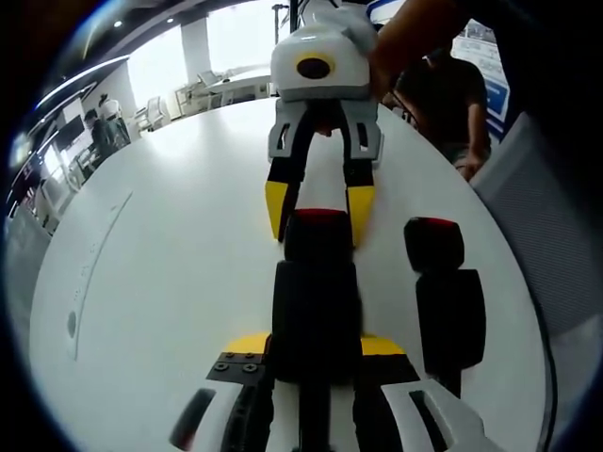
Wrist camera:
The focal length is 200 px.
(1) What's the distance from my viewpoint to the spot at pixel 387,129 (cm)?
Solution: About 34cm.
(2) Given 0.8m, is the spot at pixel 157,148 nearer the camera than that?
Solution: Yep.
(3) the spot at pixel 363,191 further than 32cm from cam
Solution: Nope.
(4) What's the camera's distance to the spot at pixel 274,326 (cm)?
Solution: Roughly 11cm from the viewpoint.
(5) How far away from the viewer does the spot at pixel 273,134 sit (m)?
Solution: Approximately 0.16m.
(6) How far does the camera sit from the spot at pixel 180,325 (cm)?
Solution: That's 12cm.
